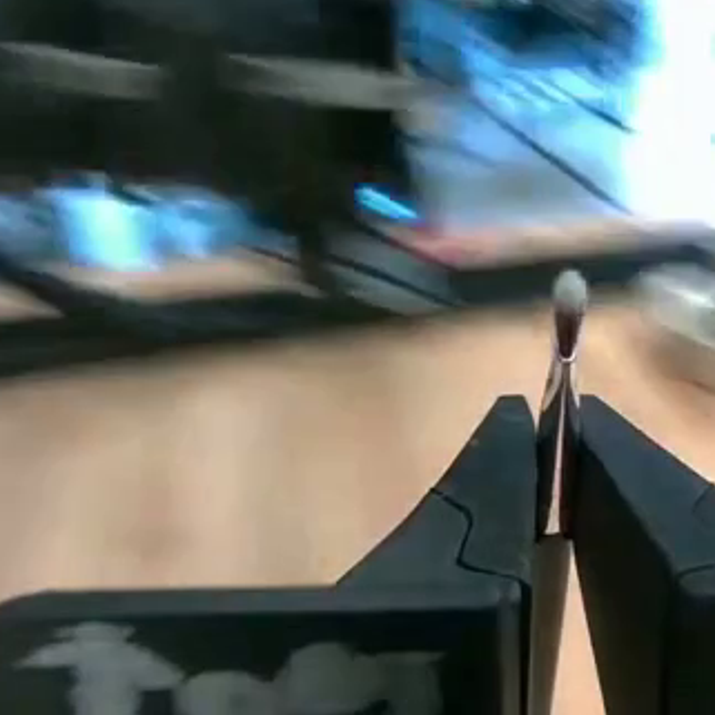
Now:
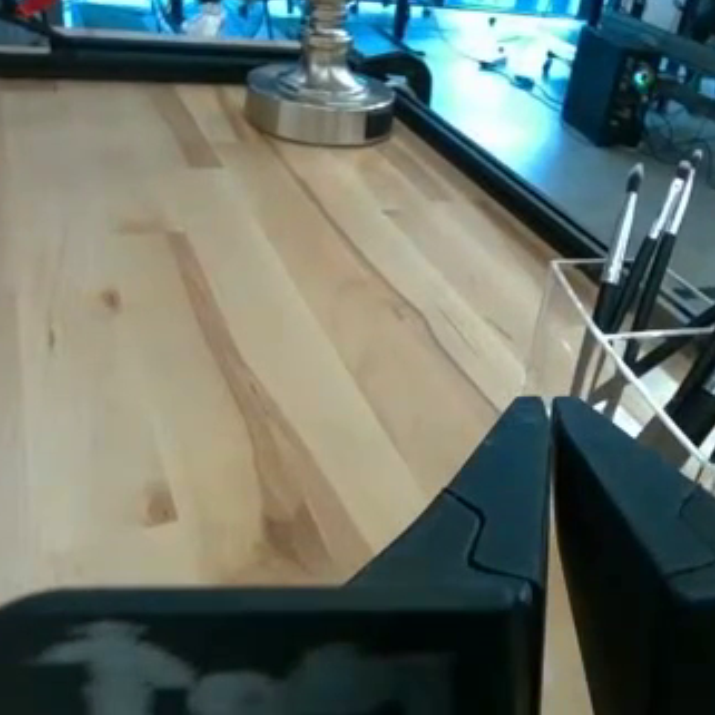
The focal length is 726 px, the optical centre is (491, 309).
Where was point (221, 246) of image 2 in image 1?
out of view
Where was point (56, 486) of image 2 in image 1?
out of view
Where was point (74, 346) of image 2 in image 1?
out of view
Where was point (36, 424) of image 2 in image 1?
out of view
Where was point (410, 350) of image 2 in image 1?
out of view
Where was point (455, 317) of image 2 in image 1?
out of view
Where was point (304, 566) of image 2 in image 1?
out of view
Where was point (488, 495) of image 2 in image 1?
on the gripper
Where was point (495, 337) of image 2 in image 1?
out of view
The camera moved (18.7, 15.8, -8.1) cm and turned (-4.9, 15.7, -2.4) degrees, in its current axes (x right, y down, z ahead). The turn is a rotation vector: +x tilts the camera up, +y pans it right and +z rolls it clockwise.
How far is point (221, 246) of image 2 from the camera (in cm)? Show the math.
Match in image 1: out of view, so can't triangulate
Depth ≈ 42.3 cm
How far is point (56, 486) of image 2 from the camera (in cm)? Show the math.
Match in image 1: out of view, so can't triangulate
Depth ≈ 25.6 cm
